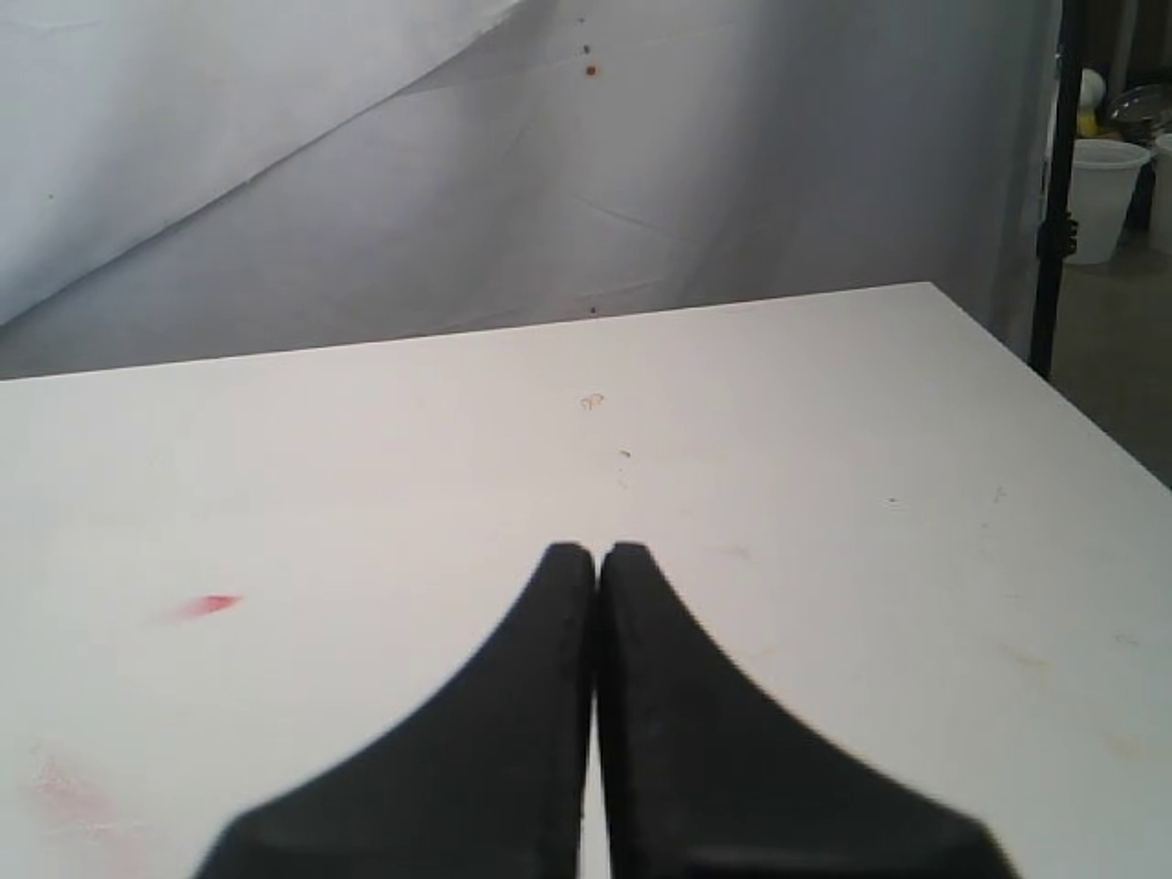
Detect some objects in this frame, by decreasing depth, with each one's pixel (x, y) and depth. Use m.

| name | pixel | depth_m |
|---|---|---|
| white plastic bucket | [1161, 206] | 3.023 |
| white plastic bucket | [1105, 171] | 2.808 |
| black metal pole | [1055, 235] | 0.993 |
| white plastic sheet | [579, 158] | 0.962 |
| white plastic sheet | [121, 119] | 0.876 |

